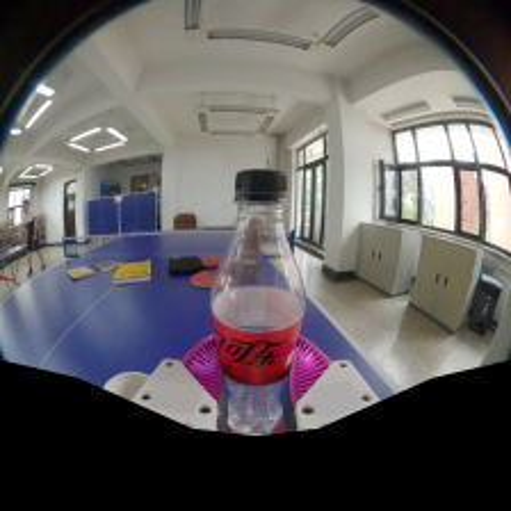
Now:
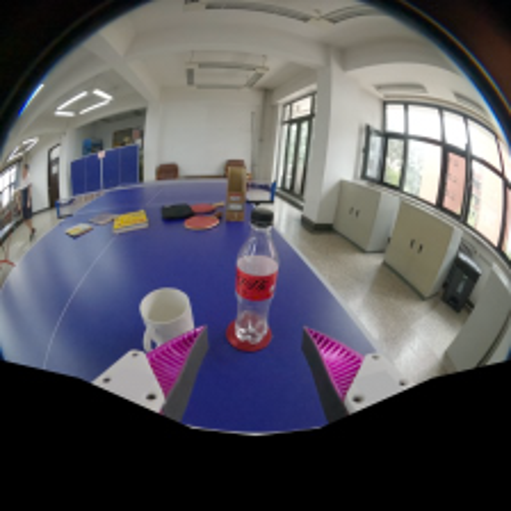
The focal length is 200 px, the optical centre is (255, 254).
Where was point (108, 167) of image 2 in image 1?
[126, 212]
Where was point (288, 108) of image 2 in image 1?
[301, 153]
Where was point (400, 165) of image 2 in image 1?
[415, 198]
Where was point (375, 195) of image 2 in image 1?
[396, 233]
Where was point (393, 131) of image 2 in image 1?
[405, 162]
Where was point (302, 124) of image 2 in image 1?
[316, 169]
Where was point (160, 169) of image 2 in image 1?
[178, 219]
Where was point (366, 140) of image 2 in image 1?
[380, 176]
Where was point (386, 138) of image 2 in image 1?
[400, 171]
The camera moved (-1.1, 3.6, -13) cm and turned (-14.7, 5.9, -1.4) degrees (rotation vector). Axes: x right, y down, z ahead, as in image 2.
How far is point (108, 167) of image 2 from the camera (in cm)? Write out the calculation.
In image 1: (126, 212)
Lens distortion: too large to triangulate
Depth by eye: about 463.8 cm
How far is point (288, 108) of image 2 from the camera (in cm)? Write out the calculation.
In image 1: (301, 153)
Lens distortion: too large to triangulate
Depth by eye: about 469.5 cm
